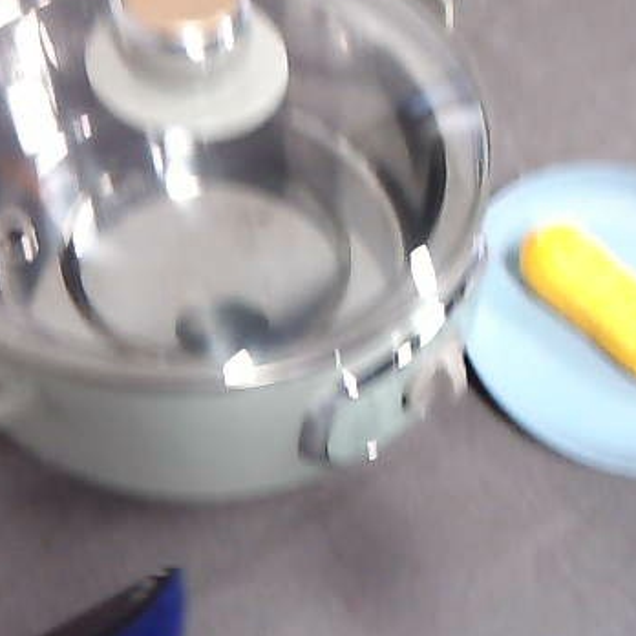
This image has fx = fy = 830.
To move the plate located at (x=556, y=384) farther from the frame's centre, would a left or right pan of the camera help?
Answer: left
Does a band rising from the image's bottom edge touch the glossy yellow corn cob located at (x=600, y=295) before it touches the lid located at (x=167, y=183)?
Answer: yes
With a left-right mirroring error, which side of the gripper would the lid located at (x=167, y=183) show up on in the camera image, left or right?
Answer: right
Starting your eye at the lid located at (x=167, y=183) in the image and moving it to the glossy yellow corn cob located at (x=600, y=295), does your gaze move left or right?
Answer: right
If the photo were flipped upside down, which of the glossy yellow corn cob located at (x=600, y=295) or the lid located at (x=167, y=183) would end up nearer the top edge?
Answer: the glossy yellow corn cob
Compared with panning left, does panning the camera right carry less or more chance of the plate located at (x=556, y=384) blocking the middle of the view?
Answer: more
